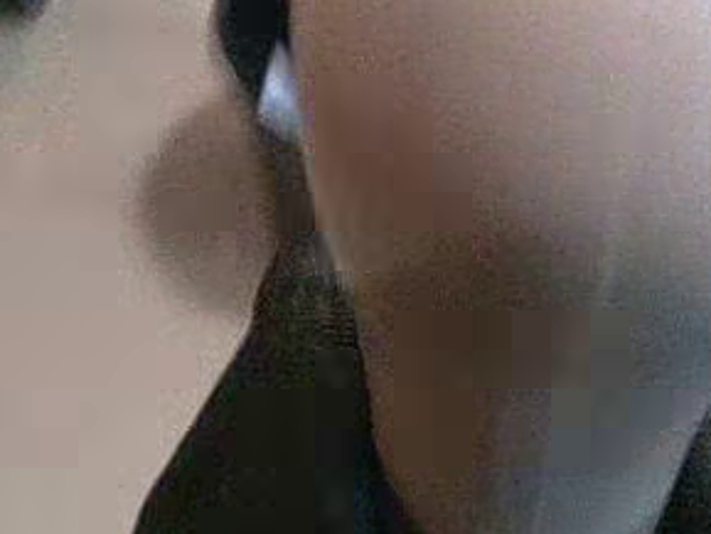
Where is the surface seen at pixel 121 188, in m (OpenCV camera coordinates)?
(-0.206, -0.071, 0.887)

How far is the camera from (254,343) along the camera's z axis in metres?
0.072

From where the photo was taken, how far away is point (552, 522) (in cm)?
6.2

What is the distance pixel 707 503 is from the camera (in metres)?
0.062

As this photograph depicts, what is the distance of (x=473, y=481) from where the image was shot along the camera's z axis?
2.40 inches

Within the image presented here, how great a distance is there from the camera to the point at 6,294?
33.49 inches

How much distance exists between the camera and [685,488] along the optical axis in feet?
0.211

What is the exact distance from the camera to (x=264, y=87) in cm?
71.6

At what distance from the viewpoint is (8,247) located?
866 millimetres

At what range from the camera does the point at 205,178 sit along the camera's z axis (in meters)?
0.891

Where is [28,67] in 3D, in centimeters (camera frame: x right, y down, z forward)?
(-30.8, -18.9, 93.8)

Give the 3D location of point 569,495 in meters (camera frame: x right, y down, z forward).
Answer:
(0.013, 0.014, 0.060)
